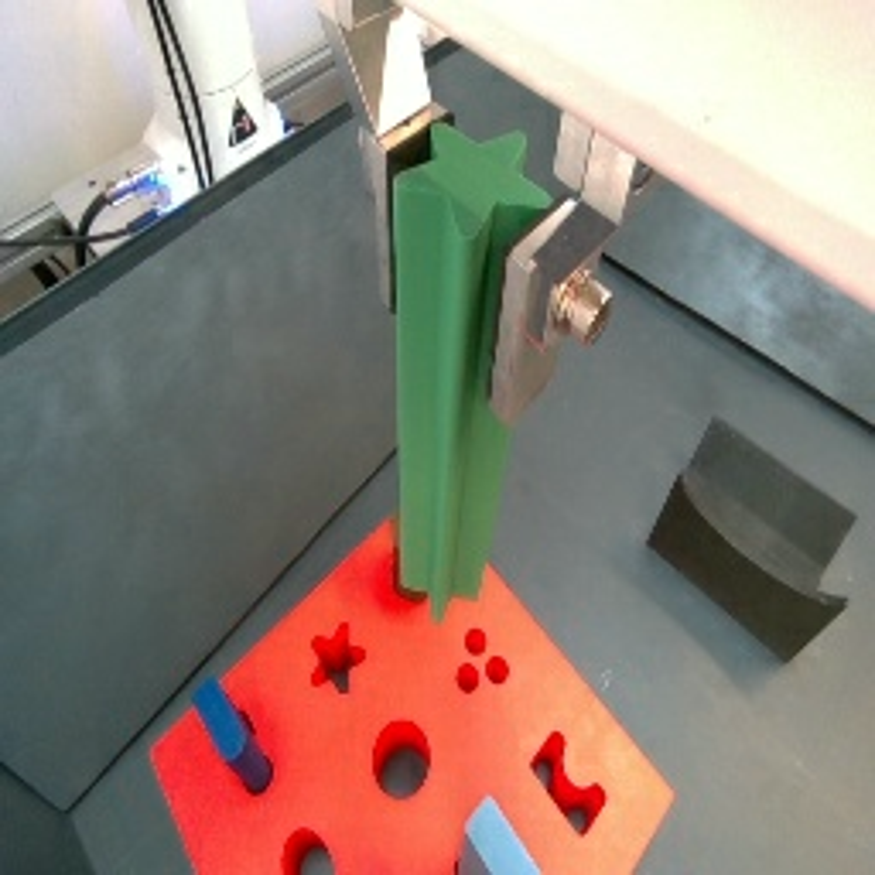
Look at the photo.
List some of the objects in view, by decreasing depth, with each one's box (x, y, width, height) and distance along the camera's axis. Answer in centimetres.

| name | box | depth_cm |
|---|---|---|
| black curved block | [649, 420, 205, 240] | 45.4 |
| red shape sorter board | [154, 523, 519, 352] | 35.8 |

